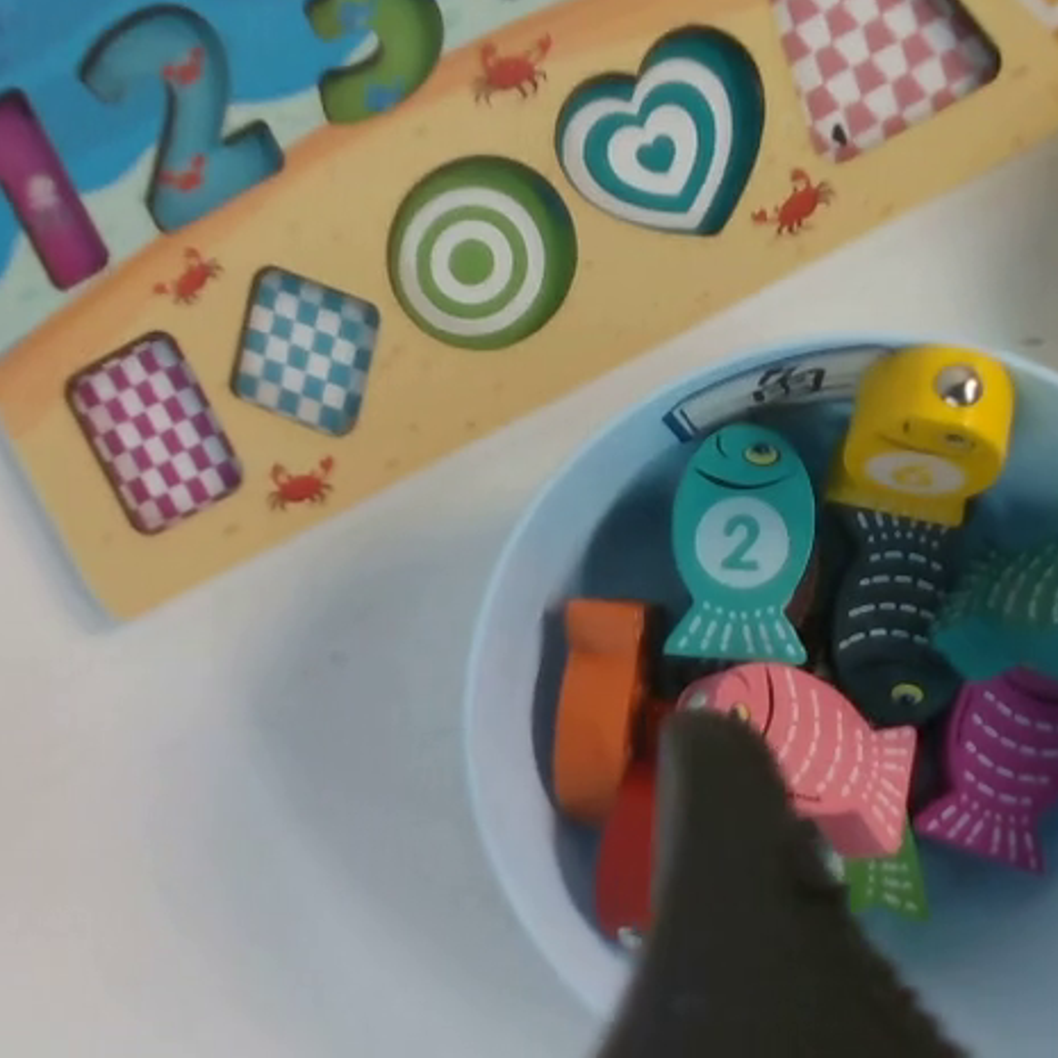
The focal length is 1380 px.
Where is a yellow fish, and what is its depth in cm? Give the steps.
Position in the image: (924, 422)
Edge pixels: (854, 413), (1007, 451)
Span in pixels = √((1007 - 854)² + (451 - 413)²) = 158 px
Actual span ≈ 2.3 cm
Distance from the camera = focal length × actual span / span in pixels = 1380 × 2.3 / 158 = 20.1 cm
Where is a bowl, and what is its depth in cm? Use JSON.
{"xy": [503, 649], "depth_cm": 22.5}
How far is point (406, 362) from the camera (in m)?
0.26
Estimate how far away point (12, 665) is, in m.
0.28
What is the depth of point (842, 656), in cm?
23.9
